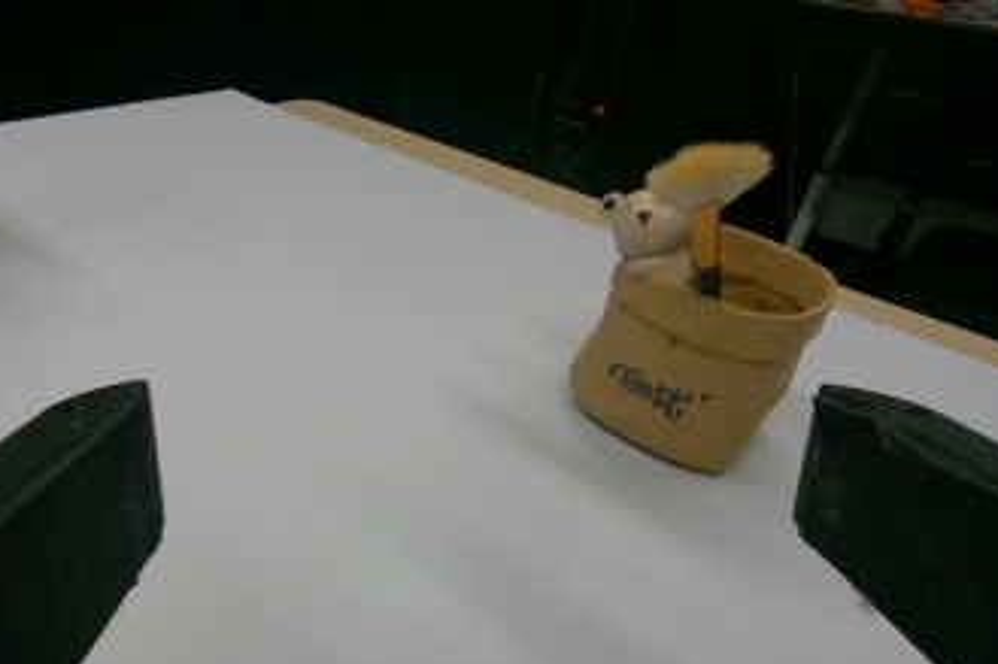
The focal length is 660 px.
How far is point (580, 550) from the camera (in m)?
0.228
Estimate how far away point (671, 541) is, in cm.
23.5
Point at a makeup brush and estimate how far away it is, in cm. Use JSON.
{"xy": [714, 171], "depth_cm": 21.5}
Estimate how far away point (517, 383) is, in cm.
30.6
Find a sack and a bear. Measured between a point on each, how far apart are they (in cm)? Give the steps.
Sack: at (684, 371), depth ≈ 24.2 cm
Bear: at (647, 222), depth ≈ 23.0 cm
Difference in the image plane ≈ 5.5 cm
Depth difference = 24.2 − 23.0 = 1.2 cm
Straight-line distance = √(difference in the image plane² + depth difference²) = √(5.5² + 1.2²) = 5.6 cm
